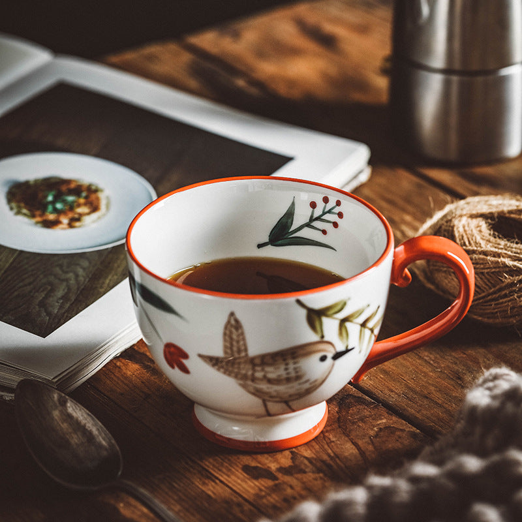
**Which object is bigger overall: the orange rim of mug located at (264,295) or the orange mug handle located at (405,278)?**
The orange rim of mug is bigger.

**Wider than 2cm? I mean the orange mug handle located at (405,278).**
yes

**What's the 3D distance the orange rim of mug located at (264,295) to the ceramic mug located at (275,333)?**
1.5cm or so.

